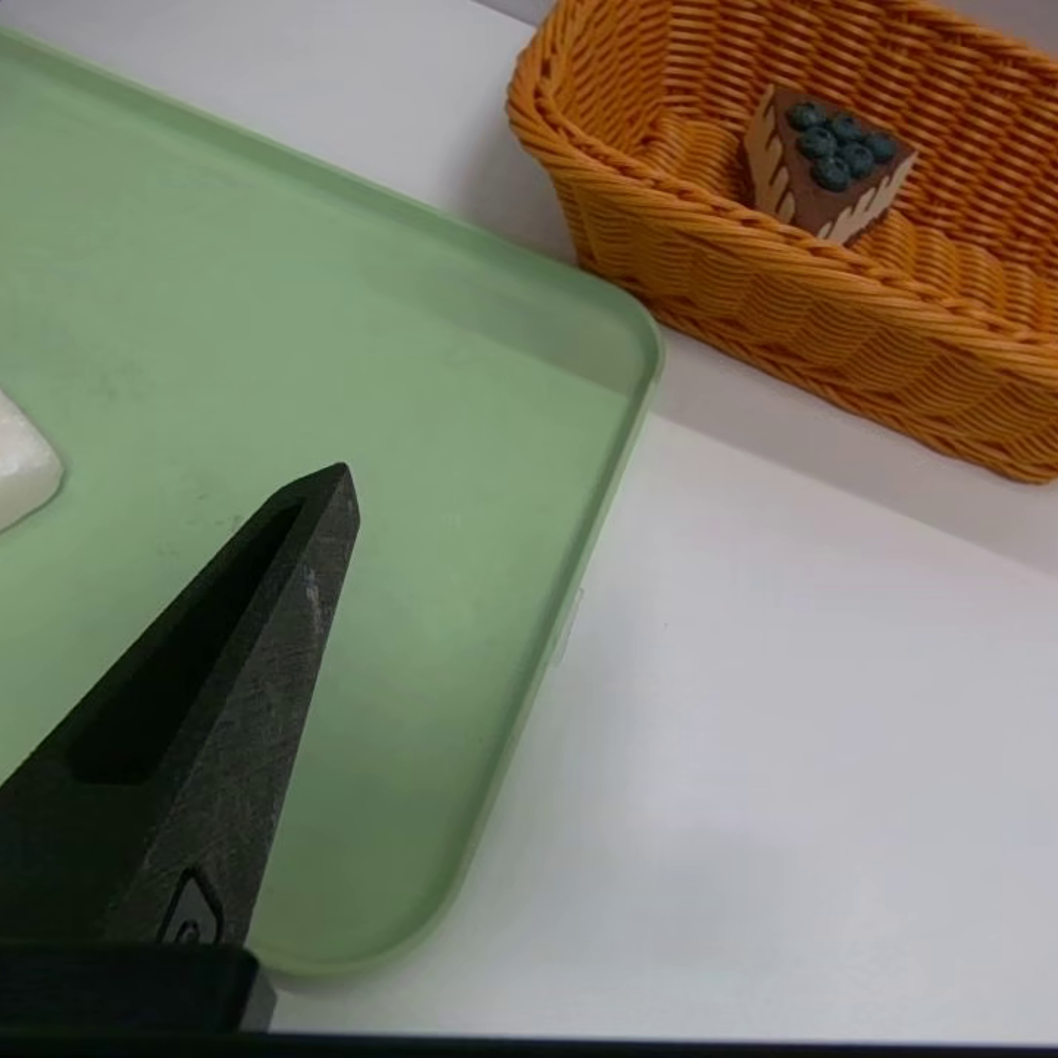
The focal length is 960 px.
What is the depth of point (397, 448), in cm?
33.0
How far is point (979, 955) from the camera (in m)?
0.292
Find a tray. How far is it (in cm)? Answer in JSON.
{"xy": [244, 325], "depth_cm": 34.0}
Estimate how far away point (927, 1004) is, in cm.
28.1
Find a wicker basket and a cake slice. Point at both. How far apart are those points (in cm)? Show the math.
Wicker basket: pixel (1001, 354), depth ~ 31.1 cm
Cake slice: pixel (832, 163), depth ~ 37.4 cm
Offset across the image ~ 9.7 cm
Depth offset = 37.4 - 31.1 = 6.3 cm
Total distance = sqrt(offset across the image**2 + depth offset**2) = sqrt(9.7**2 + 6.3**2) = 11.6 cm
